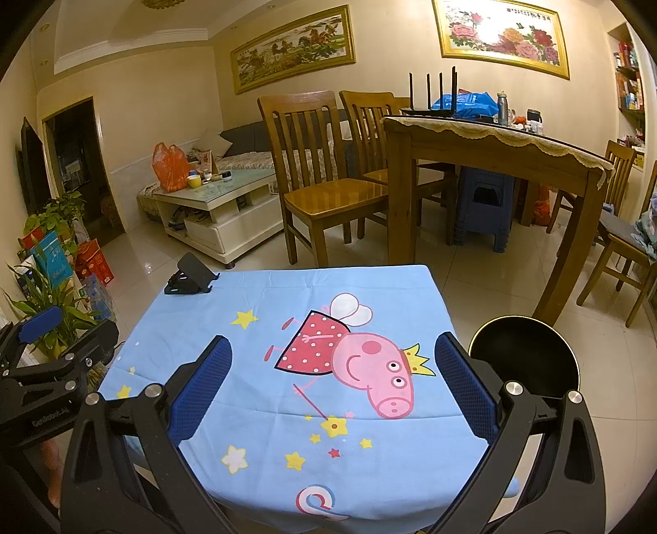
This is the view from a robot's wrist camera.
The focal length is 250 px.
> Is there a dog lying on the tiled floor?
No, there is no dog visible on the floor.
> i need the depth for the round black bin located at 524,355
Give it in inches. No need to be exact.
16in
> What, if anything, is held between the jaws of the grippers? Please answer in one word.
Nothing
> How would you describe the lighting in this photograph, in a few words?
Bright and fairly even
